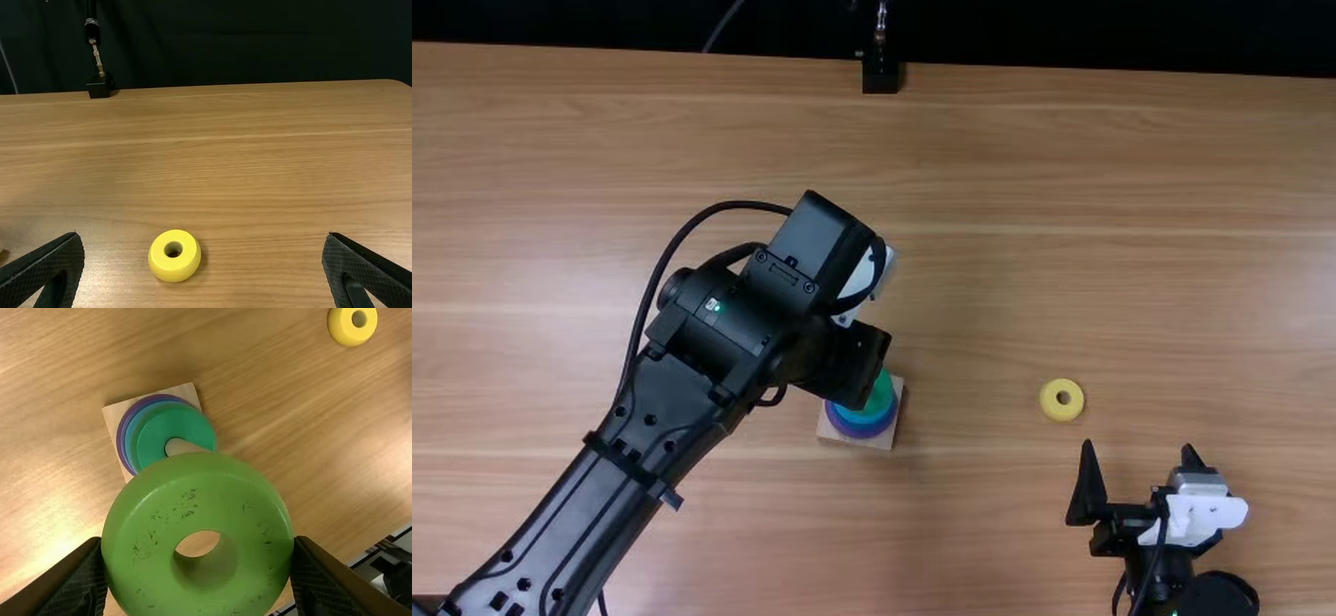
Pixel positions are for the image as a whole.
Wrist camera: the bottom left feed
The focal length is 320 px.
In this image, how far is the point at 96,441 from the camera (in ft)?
0.95

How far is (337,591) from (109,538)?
0.05 m

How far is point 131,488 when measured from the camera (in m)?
0.08

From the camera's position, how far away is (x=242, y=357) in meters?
0.31

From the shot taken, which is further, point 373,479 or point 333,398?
point 373,479

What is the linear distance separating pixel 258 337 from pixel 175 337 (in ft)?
0.27

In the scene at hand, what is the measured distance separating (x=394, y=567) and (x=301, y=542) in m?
0.39

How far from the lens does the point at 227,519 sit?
8.1cm

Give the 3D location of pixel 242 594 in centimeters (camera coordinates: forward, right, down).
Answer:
(8.8, 1.0, 3.5)

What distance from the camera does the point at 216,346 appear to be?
30.3 cm

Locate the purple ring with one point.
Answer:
(120, 439)

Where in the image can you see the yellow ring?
(362,327)

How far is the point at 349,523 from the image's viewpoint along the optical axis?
1.224 ft

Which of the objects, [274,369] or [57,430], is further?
[274,369]

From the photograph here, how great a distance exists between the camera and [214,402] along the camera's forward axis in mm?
312

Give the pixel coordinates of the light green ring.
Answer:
(148,581)

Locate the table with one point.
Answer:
[12,333]

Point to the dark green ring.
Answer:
(176, 420)

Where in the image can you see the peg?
(180,446)

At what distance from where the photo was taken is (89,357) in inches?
10.89

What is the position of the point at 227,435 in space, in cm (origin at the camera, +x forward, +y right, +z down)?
(32.0, 2.1, -2.6)

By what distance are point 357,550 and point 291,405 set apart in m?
0.19

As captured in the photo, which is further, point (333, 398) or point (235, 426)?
point (333, 398)
